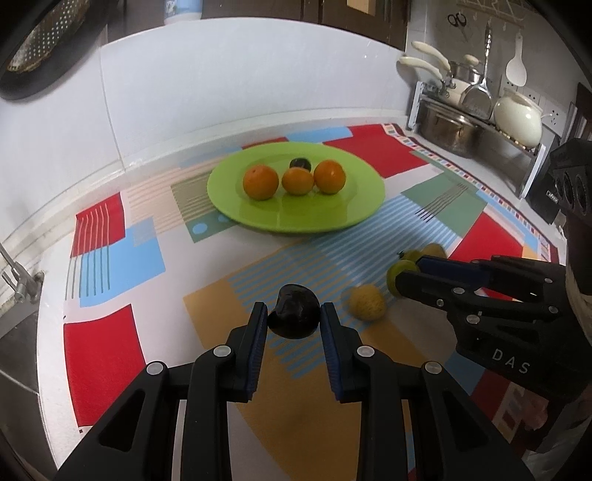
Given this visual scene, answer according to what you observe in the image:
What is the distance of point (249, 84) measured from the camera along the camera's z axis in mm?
287

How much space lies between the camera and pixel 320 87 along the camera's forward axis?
0.357m

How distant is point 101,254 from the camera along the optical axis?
7.56 inches

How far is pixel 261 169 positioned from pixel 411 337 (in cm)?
21.9

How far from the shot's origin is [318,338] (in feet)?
0.496

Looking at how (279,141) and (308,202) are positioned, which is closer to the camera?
(308,202)

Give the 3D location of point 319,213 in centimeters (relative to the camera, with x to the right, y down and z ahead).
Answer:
(2.8, -3.9, 23.5)

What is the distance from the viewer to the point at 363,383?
66 millimetres

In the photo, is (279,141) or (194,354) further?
(279,141)

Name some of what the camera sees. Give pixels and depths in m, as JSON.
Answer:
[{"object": "dark plum", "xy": [294, 315], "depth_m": 0.112}]

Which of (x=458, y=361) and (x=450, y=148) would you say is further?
(x=450, y=148)

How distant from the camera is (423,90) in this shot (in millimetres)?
447

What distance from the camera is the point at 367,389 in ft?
0.199

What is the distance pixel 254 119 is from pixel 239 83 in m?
0.072

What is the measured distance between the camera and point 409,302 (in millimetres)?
170

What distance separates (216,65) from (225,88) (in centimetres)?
4.4

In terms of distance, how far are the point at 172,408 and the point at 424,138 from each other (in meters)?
0.732

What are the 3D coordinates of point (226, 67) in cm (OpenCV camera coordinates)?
(-9.9, -27.4, 24.7)
